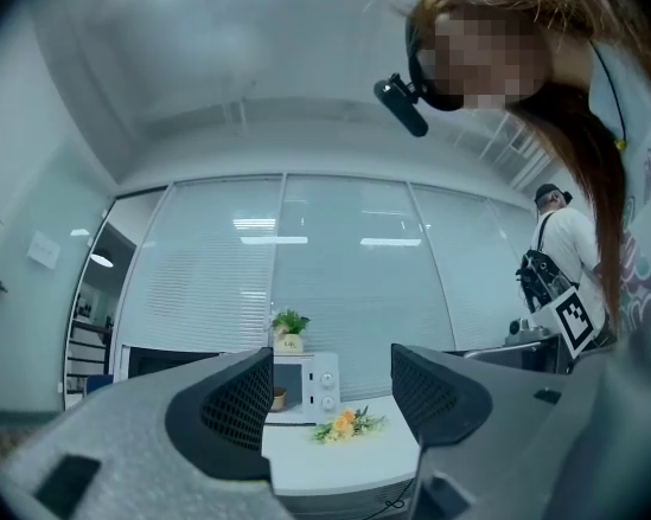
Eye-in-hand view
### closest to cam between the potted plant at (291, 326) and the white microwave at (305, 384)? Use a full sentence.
Of the two, the potted plant at (291, 326) and the white microwave at (305, 384), the one nearest the camera is the white microwave.

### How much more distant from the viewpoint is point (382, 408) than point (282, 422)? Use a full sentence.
The additional distance from the camera to point (382, 408), beyond point (282, 422), is 142 mm.

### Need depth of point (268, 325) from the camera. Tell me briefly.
The camera is separated from point (268, 325) by 877 mm.

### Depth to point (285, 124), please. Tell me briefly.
Point (285, 124) sits 1786 mm from the camera.

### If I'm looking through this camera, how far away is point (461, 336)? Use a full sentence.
Relative to the camera, point (461, 336) sits at a depth of 892 mm.

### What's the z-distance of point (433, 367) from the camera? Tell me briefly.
Along the camera's viewing axis, point (433, 367) is 59 mm out.

